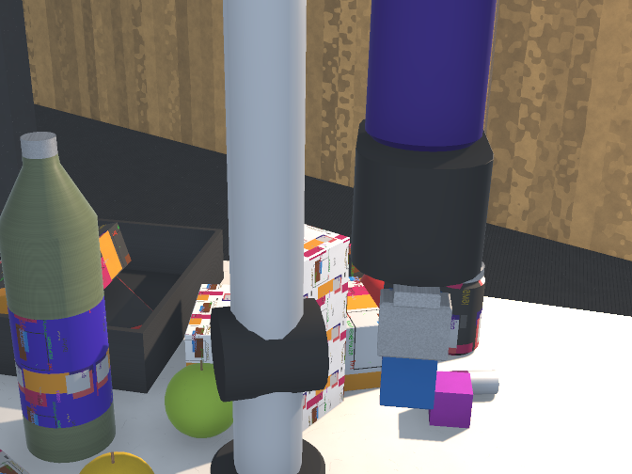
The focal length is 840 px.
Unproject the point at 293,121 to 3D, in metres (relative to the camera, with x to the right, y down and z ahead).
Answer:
(-0.016, -0.084, 0.611)

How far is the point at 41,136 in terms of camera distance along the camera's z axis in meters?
0.71

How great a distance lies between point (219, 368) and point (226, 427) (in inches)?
6.13

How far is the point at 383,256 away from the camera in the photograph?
0.32 m

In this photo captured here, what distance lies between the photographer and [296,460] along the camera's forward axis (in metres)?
0.73

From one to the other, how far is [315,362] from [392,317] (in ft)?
1.20

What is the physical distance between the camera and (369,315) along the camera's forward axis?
918 mm

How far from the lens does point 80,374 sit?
767 mm

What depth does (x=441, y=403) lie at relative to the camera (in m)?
0.86

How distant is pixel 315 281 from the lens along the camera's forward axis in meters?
0.80

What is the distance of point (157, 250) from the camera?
1175 mm

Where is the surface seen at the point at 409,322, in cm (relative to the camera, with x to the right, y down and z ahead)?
(3.5, 3.2, 32.0)

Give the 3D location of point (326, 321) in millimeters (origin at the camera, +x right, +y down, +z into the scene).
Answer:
(11, 84, 835)

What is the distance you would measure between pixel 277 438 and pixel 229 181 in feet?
0.74

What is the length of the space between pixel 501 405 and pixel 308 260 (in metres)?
0.29

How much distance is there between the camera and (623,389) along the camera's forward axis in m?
0.94
